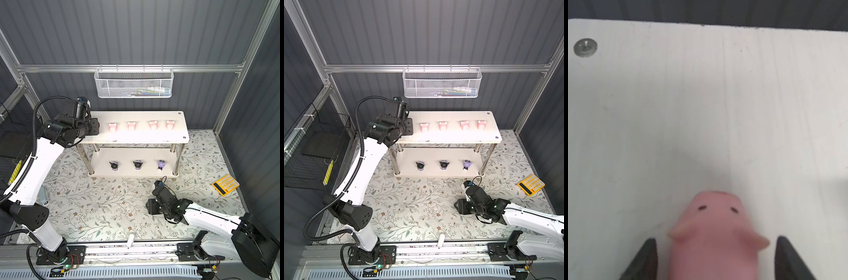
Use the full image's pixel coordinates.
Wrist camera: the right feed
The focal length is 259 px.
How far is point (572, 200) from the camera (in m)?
0.107
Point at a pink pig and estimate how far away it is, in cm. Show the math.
Location: (713, 272)
Opposite edges: (669, 263), (758, 263)
Size in pixels = 758 - 669 = 89 px
Actual size ≈ 2.8 cm
Depth = focal length × actual size / size in pixels = 259 × 2.8 / 89 = 8.1 cm
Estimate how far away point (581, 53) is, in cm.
13.8
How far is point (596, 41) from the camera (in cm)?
14.2
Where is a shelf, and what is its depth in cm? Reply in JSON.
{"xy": [785, 113], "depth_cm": 13.4}
